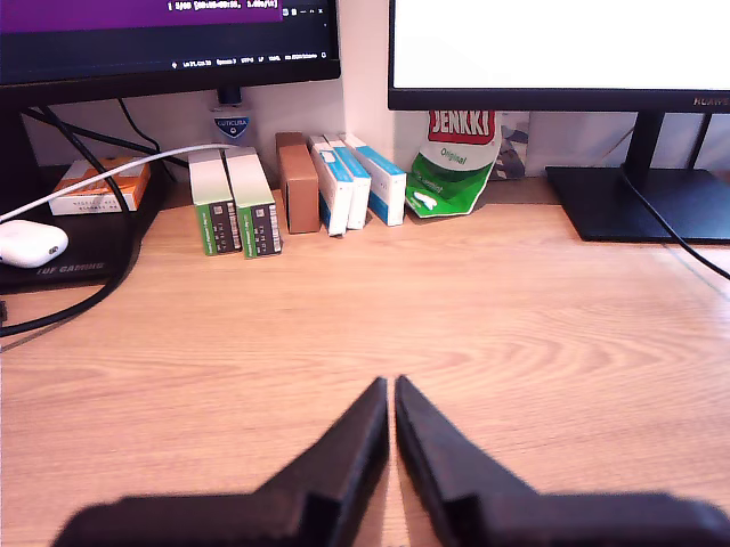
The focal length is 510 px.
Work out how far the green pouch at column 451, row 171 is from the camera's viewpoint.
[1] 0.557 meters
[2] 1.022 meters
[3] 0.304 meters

[1]

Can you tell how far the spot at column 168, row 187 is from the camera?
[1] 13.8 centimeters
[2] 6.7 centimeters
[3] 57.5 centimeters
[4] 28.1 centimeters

[3]

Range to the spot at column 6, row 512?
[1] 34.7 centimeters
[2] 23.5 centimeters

[2]

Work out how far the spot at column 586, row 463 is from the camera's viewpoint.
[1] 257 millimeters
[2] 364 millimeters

[1]

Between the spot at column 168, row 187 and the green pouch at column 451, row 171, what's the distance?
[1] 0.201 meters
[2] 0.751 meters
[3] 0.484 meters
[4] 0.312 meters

[4]

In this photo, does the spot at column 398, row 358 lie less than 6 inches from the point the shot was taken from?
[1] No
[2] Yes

[1]

